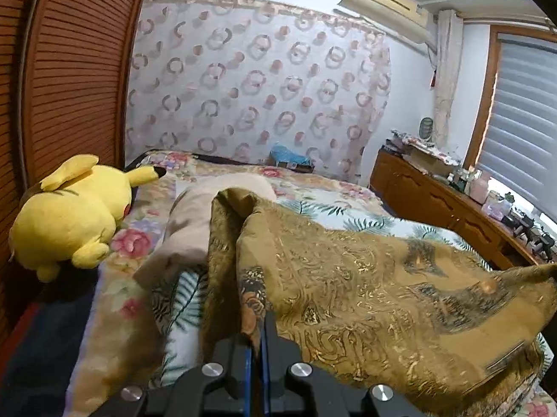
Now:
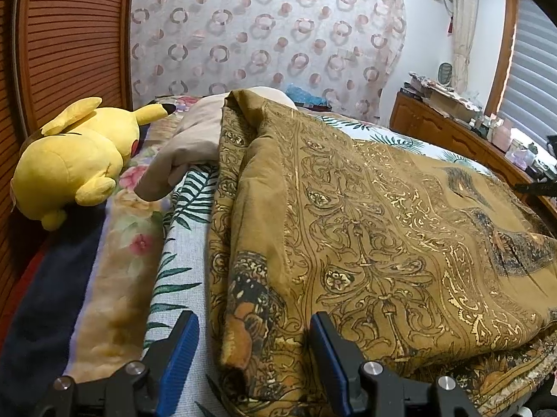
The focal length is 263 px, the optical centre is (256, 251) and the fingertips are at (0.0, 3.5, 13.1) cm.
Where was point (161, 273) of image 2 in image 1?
[166, 369]
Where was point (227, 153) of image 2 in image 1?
[214, 263]
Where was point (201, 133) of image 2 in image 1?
[192, 237]
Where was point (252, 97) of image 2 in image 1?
[239, 192]
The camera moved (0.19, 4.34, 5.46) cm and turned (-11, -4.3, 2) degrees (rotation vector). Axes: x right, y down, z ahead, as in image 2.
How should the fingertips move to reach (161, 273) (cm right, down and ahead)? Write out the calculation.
Match in image 1: (166, 369)
Lens distortion: too large to triangulate
Depth ≈ 14.0 cm
Right of the camera ≈ -5.3 cm
Down from the camera ≈ 1.3 cm
Offset = (right, down, depth) - fingertips = (-5.3, 1.3, 14.0) - (0.0, 3.5, 13.1) = (-5.3, -2.2, 0.9) cm
Between the fingers? no
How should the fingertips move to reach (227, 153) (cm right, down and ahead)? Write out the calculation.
Match in image 1: (214, 263)
Lens distortion: too large to triangulate
Depth ≈ 19.2 cm
Right of the camera ≈ -2.2 cm
Down from the camera ≈ -7.5 cm
Offset = (right, down, depth) - fingertips = (-2.2, -7.5, 19.2) - (0.0, 3.5, 13.1) = (-2.2, -11.0, 6.1) cm
Between the fingers? no
